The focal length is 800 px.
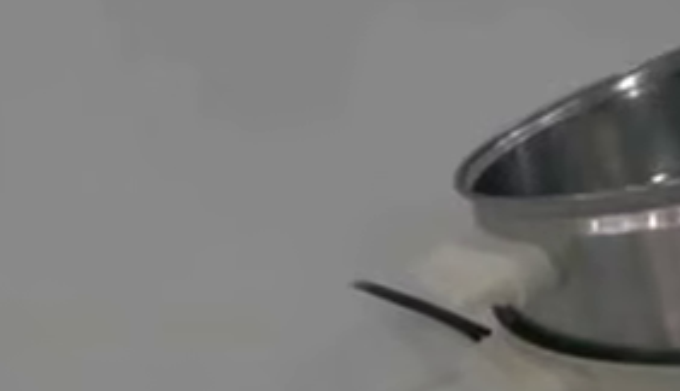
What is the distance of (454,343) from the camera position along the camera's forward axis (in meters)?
0.713

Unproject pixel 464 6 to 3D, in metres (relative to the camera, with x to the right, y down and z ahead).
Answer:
(0.097, -0.151, 0.671)

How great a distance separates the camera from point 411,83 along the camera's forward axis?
66.8cm

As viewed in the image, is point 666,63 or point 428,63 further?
point 428,63

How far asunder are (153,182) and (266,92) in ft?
0.373

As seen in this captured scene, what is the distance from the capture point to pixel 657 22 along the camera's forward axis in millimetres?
714

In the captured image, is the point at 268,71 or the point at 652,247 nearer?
the point at 652,247

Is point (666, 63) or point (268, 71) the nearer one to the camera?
point (666, 63)

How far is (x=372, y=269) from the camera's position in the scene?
0.680 m

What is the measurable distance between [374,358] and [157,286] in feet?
0.661

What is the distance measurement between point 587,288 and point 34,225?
1.353ft

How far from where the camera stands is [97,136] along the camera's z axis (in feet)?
1.948

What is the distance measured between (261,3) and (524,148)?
0.807 feet

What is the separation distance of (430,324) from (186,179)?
0.251 m

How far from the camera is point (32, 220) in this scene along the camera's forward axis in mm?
584

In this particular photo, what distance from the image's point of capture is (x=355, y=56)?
0.651 meters

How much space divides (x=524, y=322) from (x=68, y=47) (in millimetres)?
385

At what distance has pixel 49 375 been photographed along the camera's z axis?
0.601 m

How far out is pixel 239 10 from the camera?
619mm

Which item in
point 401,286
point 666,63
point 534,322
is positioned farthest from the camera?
point 401,286

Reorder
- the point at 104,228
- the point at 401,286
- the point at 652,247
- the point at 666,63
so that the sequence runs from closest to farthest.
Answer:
1. the point at 652,247
2. the point at 666,63
3. the point at 104,228
4. the point at 401,286

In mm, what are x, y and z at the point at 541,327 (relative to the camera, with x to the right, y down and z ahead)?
(93, 62, 384)

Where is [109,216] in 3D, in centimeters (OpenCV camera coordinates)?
(-18.1, 1.6, 60.4)
